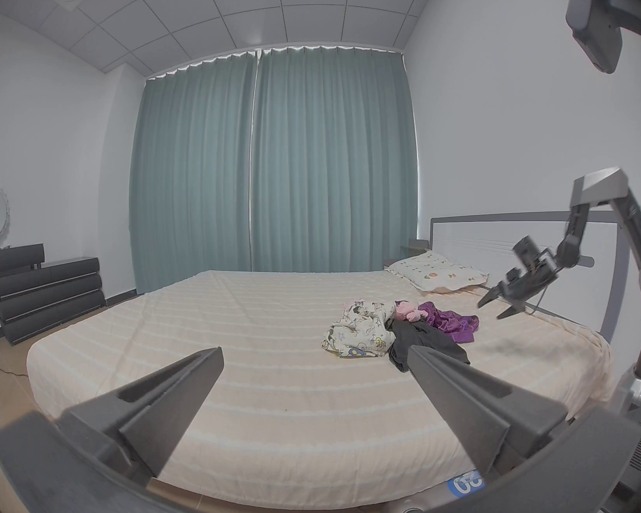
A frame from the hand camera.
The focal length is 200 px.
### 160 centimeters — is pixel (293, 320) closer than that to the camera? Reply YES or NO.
YES

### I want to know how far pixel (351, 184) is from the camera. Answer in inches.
About 74.7 inches

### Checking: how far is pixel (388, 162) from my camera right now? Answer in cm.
About 187.9 centimeters

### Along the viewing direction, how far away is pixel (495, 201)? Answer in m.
About 0.929 meters

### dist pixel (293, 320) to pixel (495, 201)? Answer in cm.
About 125.7 centimeters

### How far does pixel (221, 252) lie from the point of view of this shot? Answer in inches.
About 77.4 inches

